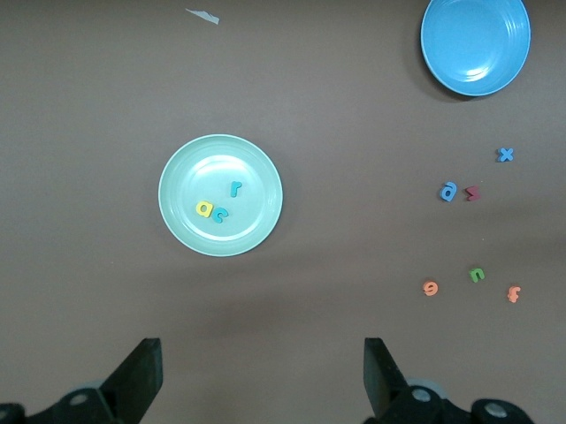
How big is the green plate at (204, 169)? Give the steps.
Real size ≈ 19.8 cm
Edges: (158, 195), (282, 195)
Size in the image = 282 - 158 = 124 px
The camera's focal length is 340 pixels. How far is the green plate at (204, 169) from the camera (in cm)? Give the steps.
Depth = focal length * real size / size in the image = 340 * 19.8 / 124 = 54.3 cm
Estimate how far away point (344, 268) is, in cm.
61.3
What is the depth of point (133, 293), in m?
0.575
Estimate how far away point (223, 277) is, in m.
0.590
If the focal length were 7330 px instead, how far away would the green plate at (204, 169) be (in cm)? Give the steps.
Depth = focal length * real size / size in the image = 7330 * 19.8 / 124 = 1170.4 cm
